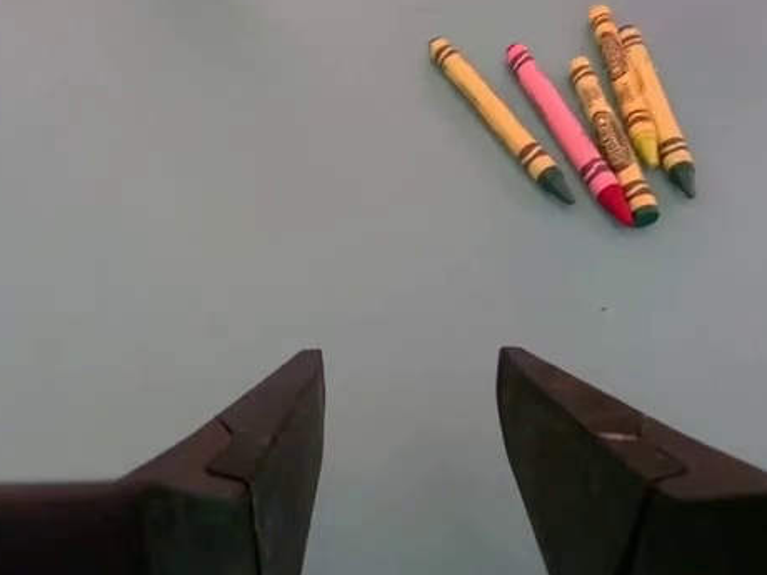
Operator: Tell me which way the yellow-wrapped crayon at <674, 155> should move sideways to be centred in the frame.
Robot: Left
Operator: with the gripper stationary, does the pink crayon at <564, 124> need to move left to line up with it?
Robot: Yes
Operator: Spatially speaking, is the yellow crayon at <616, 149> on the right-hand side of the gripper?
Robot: Yes
